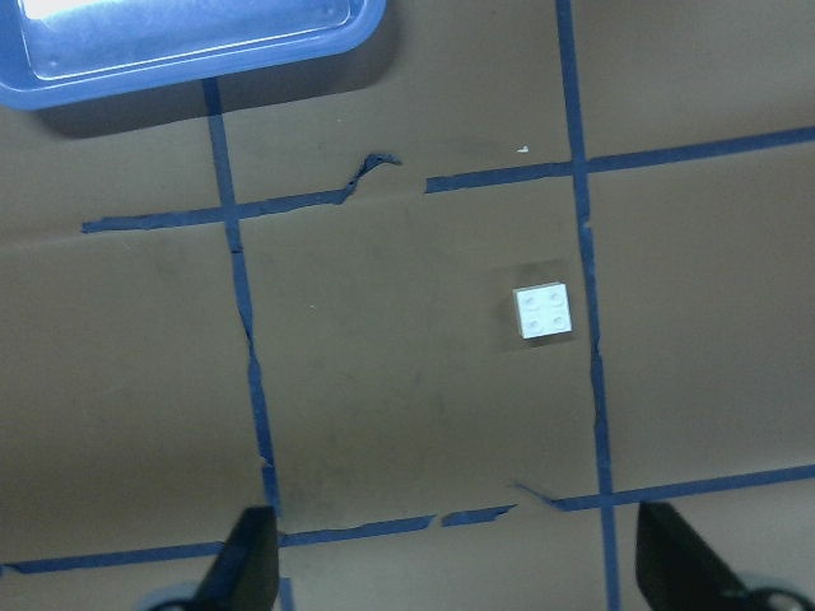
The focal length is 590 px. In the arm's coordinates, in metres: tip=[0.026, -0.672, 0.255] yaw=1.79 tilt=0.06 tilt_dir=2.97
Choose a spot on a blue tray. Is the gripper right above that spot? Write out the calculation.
Blue tray: at (66, 50)
Where the gripper would land: (420, 368)
Gap right in the picture ≈ -0.231 m
Gap up in the picture ≈ 0.219 m
Picture right, in the arm's axes = (cos(yaw), sin(yaw)) = (cos(1.79), sin(1.79)) = (-0.217, 0.976)
Picture up, in the arm's axes = (-sin(yaw), cos(yaw)) = (-0.976, -0.217)
Move = gap right × picture right + gap up × picture up = -0.231 × (-0.217, 0.976) + 0.219 × (-0.976, -0.217) = (-0.164, -0.273) m
New position = tip + move = (0.026, -0.672) + (-0.164, -0.273) = (-0.138, -0.945) m
Distance to move = √((-0.164)² + (-0.273)²) = 0.318 m
Lined up (within 0.02 m)? 0.318 ≥ 0.02, so no
